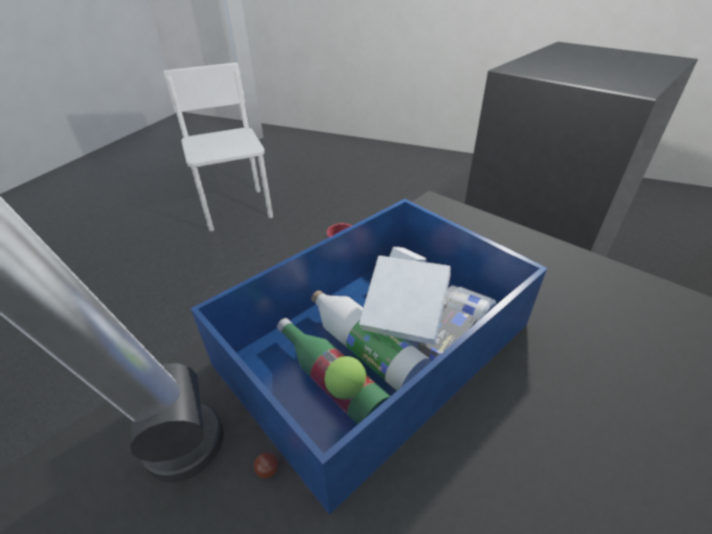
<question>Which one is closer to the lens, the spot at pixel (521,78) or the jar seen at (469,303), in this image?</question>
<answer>jar seen at (469,303)</answer>
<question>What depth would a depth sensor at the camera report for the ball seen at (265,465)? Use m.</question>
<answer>0.677</answer>
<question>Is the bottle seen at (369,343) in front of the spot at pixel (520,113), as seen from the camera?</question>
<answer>Yes.</answer>
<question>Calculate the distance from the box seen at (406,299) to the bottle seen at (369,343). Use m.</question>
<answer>0.115</answer>
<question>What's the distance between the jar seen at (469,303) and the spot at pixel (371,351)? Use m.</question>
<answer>0.259</answer>
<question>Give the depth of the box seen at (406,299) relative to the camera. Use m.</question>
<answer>0.809</answer>
